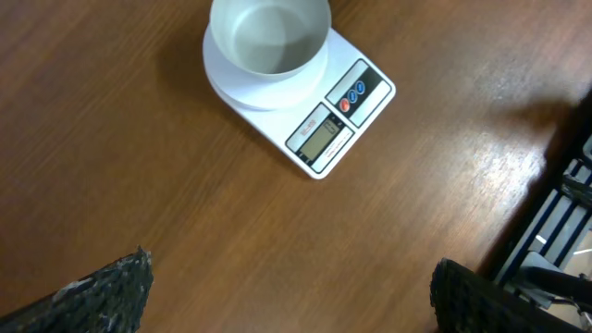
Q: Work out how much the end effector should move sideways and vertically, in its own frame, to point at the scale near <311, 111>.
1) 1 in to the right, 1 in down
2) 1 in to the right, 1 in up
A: 1
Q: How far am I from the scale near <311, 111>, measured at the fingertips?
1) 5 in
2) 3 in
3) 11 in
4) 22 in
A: 3
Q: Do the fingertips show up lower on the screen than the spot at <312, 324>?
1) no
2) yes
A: 1
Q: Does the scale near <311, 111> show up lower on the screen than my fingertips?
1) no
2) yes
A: 1
